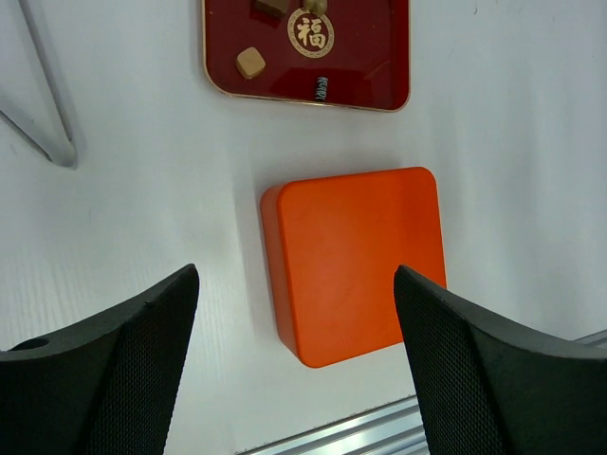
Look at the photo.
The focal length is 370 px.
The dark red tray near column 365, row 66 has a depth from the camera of 44 centimeters.
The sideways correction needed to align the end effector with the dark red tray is 8 centimeters to the right.
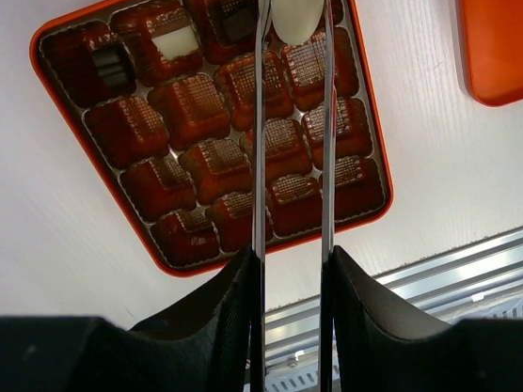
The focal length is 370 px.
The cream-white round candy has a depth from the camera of 18 centimeters.
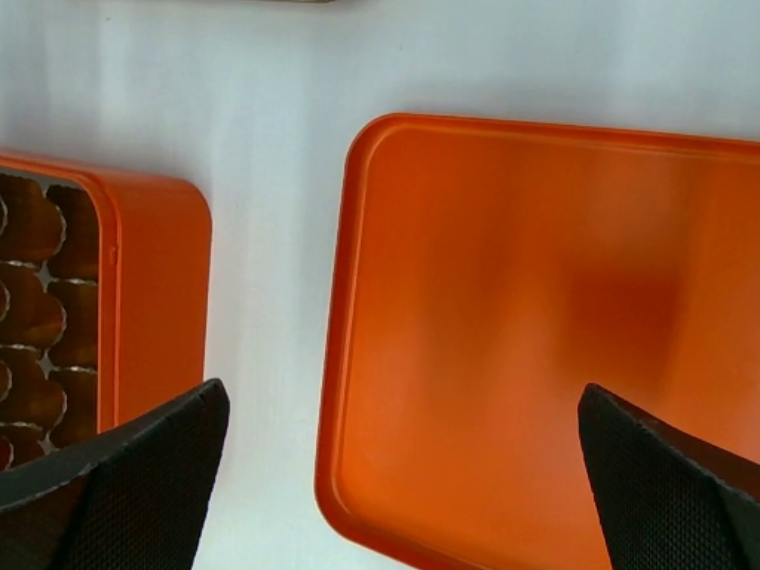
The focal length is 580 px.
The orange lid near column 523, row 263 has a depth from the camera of 22 centimeters.
